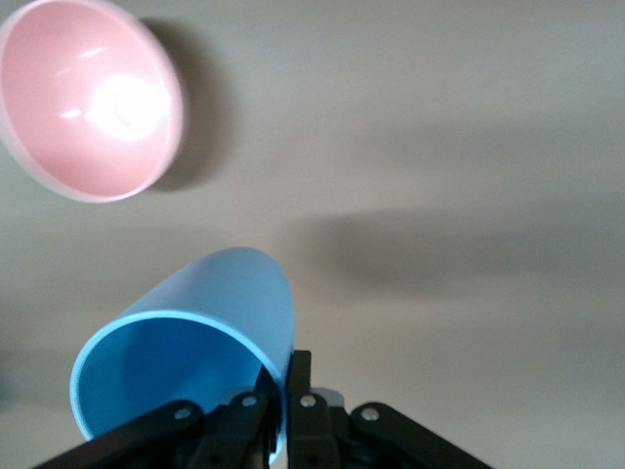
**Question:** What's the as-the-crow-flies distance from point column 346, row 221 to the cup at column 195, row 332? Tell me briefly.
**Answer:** Straight line: 6.6 inches.

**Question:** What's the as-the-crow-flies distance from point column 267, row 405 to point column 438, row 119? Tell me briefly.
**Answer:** Straight line: 9.8 inches.

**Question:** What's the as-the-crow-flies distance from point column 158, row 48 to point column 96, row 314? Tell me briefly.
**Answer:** Straight line: 10.6 inches.

